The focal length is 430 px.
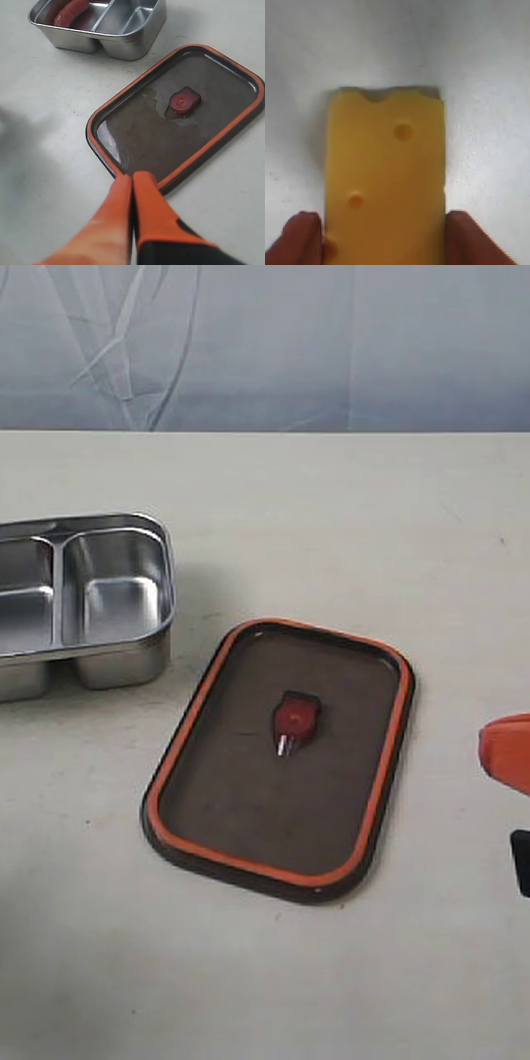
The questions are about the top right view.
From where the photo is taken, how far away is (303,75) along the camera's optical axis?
0.397 feet

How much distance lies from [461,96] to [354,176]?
0.131 feet

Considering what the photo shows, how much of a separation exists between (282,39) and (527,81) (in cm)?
7.0

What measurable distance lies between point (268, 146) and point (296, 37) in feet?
0.12

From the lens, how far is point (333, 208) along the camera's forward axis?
0.11 metres

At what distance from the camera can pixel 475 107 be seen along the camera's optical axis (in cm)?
13.0

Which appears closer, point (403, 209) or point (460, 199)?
point (403, 209)

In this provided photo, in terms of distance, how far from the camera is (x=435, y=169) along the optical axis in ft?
0.38

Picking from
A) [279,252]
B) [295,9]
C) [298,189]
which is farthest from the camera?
[298,189]

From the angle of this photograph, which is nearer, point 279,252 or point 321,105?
point 279,252

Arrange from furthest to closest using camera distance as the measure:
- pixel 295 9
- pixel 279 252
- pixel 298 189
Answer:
pixel 298 189, pixel 295 9, pixel 279 252

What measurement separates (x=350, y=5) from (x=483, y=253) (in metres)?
0.07

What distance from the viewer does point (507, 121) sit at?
0.438 feet

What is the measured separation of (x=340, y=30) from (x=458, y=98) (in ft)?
0.13

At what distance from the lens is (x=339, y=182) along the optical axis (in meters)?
0.11

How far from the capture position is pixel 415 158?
0.376 feet

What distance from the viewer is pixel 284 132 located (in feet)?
0.43

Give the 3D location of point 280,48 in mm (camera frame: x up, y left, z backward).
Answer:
(23, 32, -117)

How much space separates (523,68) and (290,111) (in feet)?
0.22

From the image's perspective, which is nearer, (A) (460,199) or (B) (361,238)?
(B) (361,238)

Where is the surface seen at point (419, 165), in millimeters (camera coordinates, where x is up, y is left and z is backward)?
(-9, -6, -114)

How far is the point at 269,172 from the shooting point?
0.14 m

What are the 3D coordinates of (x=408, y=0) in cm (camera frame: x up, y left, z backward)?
(3.4, -0.3, -11.3)
